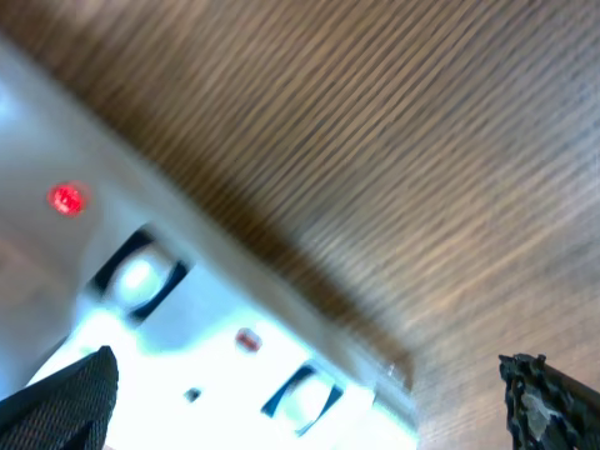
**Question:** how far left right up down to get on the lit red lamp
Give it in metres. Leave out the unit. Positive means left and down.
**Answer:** 0.055, -0.038

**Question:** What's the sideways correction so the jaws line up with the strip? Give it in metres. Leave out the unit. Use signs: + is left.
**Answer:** 0.040

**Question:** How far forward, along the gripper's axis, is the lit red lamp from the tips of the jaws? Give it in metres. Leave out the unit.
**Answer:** 0.013

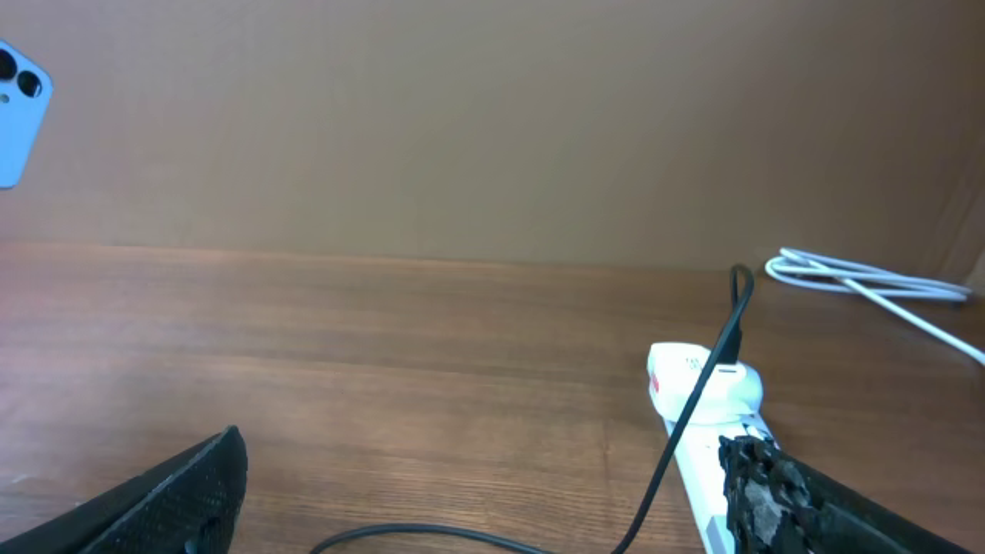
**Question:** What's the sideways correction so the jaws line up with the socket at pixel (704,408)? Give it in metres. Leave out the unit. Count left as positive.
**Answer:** -0.145

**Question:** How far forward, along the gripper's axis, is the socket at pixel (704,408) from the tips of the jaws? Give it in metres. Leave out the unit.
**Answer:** 0.198

